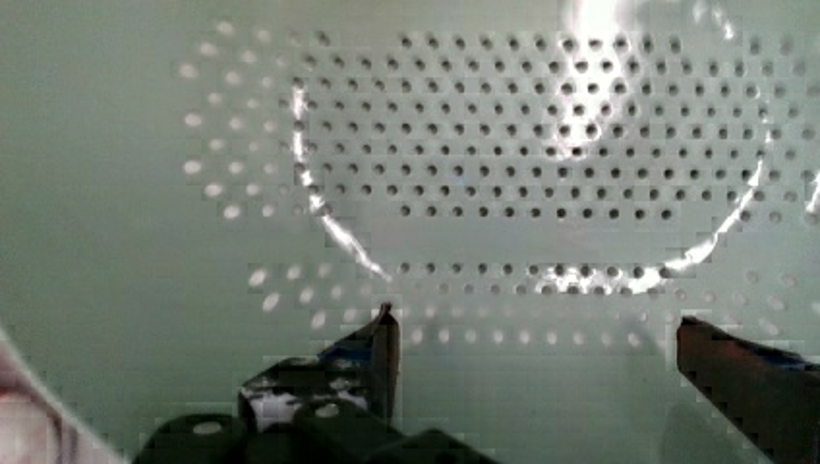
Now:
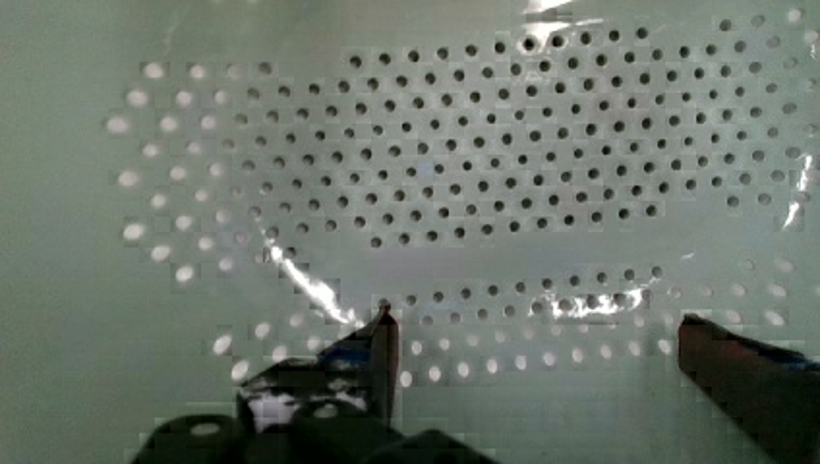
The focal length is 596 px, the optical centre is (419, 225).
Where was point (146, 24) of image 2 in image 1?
out of view
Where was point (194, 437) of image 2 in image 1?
on the gripper
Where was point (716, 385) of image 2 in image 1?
on the gripper
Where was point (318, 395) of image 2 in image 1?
on the gripper
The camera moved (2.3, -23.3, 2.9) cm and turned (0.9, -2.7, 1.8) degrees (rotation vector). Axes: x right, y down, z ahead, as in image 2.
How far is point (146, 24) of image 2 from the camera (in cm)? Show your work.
Same point in image 1: out of view, so can't triangulate
Estimated depth ≈ 18.1 cm
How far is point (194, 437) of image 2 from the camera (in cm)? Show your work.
Same point in image 1: it moves with the camera, so can't triangulate
Estimated depth ≈ 9.5 cm
